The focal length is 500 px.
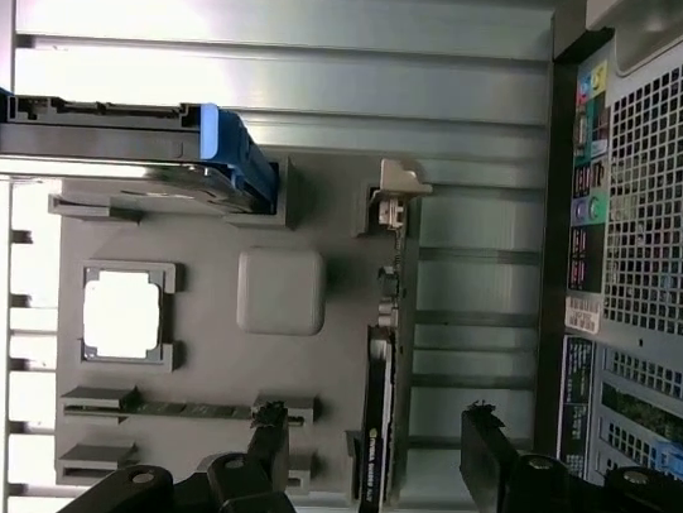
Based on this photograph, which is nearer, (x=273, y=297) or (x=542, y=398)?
(x=273, y=297)

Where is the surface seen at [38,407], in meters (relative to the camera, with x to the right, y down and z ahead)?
(-0.192, 0.096, 0.311)

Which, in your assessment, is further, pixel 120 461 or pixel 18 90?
pixel 18 90

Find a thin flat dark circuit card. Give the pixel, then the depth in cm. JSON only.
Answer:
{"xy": [375, 434], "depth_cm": 22.9}

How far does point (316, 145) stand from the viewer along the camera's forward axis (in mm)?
310

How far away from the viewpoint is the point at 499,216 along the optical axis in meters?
0.308

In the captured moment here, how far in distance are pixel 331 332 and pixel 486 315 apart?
0.097 metres

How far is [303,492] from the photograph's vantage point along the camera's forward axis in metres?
0.278

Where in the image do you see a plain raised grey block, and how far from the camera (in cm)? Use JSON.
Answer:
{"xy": [279, 289], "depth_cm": 16.4}

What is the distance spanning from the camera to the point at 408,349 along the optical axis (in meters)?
0.298

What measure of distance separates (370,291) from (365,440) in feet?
0.324

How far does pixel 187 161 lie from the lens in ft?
0.509

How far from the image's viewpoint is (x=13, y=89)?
0.312m

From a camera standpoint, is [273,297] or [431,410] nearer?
[273,297]

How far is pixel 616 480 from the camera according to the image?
9.4cm

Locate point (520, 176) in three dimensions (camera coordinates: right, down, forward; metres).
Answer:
(0.111, -0.050, 0.308)

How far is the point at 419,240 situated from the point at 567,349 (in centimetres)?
10.9

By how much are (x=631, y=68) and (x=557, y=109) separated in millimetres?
55

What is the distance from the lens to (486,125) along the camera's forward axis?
0.308m
